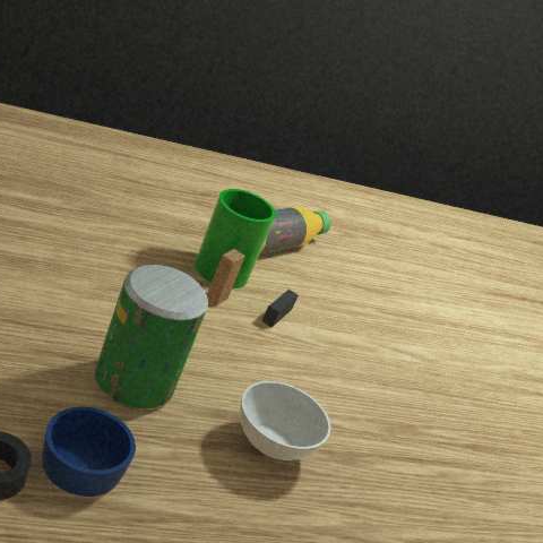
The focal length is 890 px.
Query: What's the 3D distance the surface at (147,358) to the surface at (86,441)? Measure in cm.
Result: 8
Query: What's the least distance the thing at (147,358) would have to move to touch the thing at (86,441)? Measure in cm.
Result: 4
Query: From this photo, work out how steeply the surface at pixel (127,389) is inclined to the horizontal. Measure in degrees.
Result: 90
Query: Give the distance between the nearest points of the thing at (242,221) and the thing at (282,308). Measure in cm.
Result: 5
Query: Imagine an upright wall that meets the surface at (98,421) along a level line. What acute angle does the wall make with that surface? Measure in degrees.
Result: 5
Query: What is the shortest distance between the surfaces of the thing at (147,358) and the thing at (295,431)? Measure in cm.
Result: 6
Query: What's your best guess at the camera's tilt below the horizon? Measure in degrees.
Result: 29
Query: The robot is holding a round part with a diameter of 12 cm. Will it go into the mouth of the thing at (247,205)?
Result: nope
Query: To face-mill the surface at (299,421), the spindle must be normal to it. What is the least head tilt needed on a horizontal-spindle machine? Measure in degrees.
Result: 38
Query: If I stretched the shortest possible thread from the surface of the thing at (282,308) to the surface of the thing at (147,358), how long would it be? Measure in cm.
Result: 16
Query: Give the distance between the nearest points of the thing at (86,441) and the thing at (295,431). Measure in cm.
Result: 10
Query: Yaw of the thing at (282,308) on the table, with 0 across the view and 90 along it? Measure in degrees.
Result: 63
